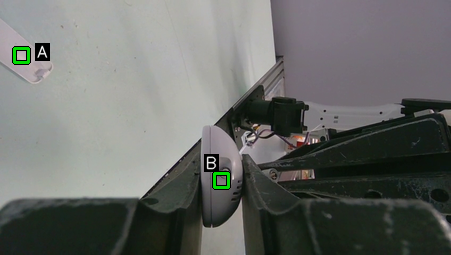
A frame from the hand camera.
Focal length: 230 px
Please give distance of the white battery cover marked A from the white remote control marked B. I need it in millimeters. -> 224 millimeters
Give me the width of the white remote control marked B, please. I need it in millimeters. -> 19 millimeters
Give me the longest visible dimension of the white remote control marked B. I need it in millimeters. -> 44 millimeters
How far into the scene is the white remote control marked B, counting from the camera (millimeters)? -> 99 millimeters
